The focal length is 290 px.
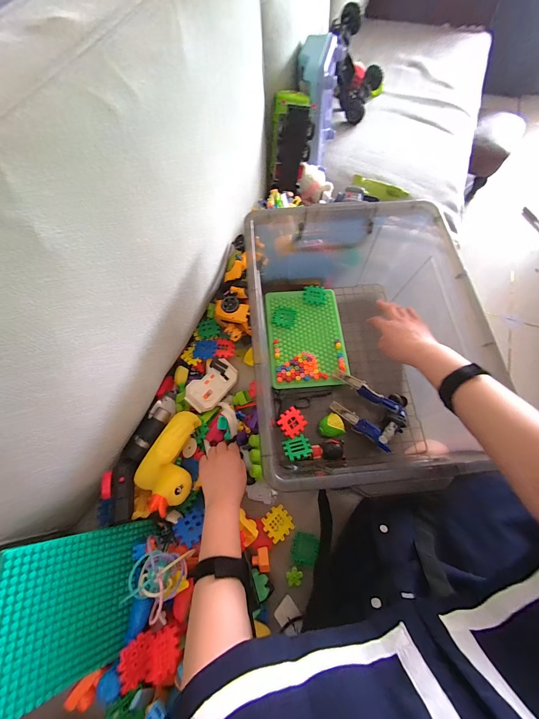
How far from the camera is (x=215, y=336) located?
2.250ft

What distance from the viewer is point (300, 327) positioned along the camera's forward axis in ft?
2.233

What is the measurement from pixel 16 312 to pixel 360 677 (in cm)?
44.0

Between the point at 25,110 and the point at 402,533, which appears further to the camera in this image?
the point at 402,533

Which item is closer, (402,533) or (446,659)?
(446,659)

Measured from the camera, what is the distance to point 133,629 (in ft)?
1.412

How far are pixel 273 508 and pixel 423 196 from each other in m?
0.998

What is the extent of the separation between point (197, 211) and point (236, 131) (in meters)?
0.201

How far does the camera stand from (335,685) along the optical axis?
0.739 ft

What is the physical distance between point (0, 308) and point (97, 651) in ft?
1.597

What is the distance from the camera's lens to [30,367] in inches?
11.76

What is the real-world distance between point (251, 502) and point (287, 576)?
13.8cm

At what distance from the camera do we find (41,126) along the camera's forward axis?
0.268 meters

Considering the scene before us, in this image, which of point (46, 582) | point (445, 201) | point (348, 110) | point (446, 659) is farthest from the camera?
point (348, 110)

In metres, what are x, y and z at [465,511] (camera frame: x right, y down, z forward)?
(0.326, 0.253, 0.478)

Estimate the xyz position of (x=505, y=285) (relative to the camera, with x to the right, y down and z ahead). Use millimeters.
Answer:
(1088, -341, 1327)

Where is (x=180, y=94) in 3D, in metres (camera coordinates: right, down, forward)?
(-0.120, -0.359, 0.390)

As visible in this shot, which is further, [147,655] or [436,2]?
[436,2]

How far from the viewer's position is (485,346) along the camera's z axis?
45.2cm

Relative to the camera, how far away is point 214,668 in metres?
0.232

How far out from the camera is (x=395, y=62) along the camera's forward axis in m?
1.158

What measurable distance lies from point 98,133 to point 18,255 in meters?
0.160

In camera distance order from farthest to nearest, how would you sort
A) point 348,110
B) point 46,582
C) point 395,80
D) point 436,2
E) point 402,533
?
point 436,2, point 395,80, point 348,110, point 402,533, point 46,582
